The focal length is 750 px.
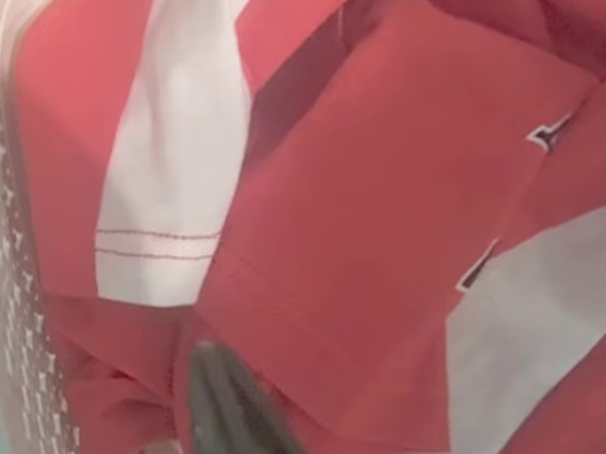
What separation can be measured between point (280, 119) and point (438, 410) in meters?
0.079

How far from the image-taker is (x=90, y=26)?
0.178 metres

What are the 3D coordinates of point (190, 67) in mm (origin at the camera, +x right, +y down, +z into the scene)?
(-25, -37, 175)

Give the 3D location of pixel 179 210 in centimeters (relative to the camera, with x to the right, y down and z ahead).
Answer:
(-2.8, -0.4, 17.6)

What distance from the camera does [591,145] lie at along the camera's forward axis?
0.177 meters

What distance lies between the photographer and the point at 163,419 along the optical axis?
0.190 m

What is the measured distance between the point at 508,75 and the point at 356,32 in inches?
1.33

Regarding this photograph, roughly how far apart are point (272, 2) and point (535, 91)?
0.058m

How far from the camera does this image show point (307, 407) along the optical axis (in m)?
0.183

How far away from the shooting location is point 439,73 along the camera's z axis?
183mm

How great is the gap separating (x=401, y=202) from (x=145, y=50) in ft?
0.221

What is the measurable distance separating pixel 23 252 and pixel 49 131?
31 mm

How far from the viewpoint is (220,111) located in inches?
6.96

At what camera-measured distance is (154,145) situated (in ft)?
0.573

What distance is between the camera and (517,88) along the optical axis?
0.180 meters

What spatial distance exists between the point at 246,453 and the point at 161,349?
0.106m

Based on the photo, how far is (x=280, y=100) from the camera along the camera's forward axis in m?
0.187

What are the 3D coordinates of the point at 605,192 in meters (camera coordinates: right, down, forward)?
(0.059, -0.007, 0.177)
